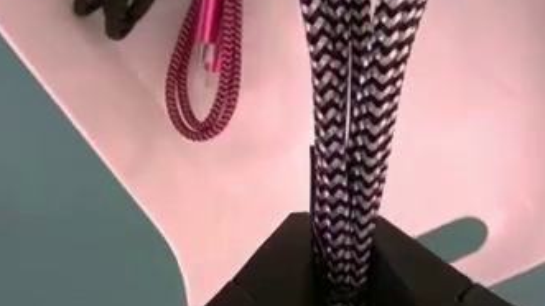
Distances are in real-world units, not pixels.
Straight-line distance, the spot at column 367, row 292 to the spot at column 343, row 221: 1.4 centimeters.
Between the spot at column 135, row 239 and the spot at column 367, row 292, the one that lies farther from the camera is the spot at column 135, row 239.
Measured in 3D, the distance from the spot at column 86, row 76 to the spot at column 521, row 61 is 18.9 centimeters.
Of the spot at column 94, row 23 and the spot at column 521, row 61, the more distant from the viewpoint is the spot at column 521, row 61.
The distance between the lens and the spot at column 343, row 221 is 8.9 centimeters.
